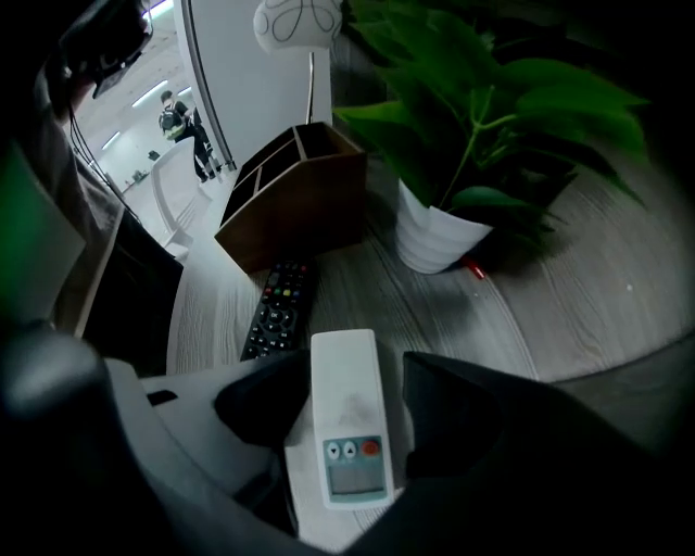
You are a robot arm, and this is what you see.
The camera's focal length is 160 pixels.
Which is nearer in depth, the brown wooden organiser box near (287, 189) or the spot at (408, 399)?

the spot at (408, 399)

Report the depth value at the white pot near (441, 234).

5 inches

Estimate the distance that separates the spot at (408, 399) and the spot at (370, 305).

4 inches

